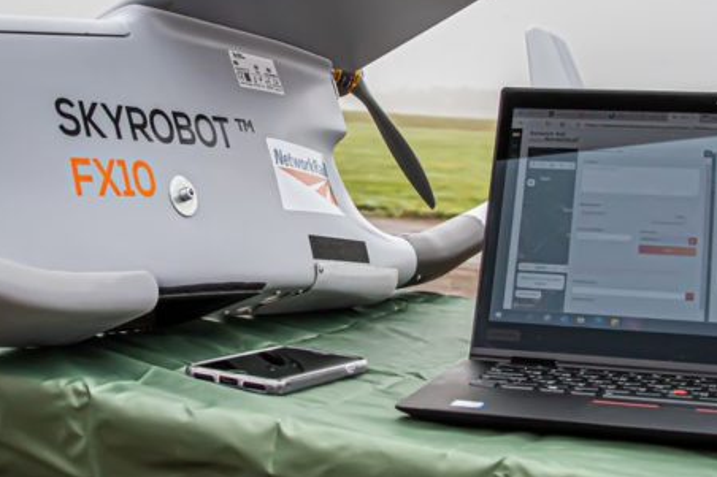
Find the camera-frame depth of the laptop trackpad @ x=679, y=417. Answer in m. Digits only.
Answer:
0.710
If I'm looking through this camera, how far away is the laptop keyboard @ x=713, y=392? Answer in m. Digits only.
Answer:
0.758
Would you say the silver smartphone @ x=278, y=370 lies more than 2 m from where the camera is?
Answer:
No.
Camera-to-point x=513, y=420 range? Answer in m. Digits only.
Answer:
0.708
